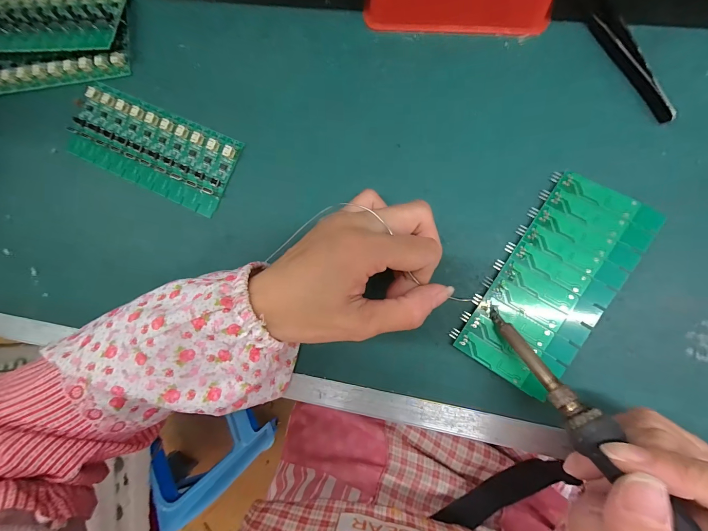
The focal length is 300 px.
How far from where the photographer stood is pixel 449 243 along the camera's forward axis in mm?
215

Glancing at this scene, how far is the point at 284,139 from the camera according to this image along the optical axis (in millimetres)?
232

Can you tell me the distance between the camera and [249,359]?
6.71 inches

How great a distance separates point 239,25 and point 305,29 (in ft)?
0.180

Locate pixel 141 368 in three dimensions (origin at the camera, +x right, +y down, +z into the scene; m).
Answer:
(-0.119, 0.058, 0.170)

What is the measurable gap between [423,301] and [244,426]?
82.9 centimetres

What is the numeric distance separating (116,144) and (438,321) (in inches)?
11.15

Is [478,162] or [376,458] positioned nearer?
[478,162]

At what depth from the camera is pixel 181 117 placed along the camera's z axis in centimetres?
23.9

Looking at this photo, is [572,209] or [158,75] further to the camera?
[158,75]

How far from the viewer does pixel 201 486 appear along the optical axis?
64.1cm

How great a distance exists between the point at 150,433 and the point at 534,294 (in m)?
0.300

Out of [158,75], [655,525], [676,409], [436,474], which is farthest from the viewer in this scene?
[436,474]

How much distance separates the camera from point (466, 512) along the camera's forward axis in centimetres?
27.5

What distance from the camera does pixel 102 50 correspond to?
0.236 metres

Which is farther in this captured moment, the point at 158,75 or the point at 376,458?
the point at 376,458

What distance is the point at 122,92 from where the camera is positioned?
0.804 feet

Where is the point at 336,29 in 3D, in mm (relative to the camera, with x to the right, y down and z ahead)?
(-13, -179, 229)

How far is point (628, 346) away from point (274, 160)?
10.98 inches

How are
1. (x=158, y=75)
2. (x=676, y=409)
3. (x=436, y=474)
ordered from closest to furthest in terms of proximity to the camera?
(x=676, y=409), (x=158, y=75), (x=436, y=474)

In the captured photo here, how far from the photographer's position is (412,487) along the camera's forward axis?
300 millimetres

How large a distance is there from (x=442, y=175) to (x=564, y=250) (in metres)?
0.094

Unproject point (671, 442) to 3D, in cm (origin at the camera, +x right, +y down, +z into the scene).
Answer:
(14.3, 7.9, 13.6)
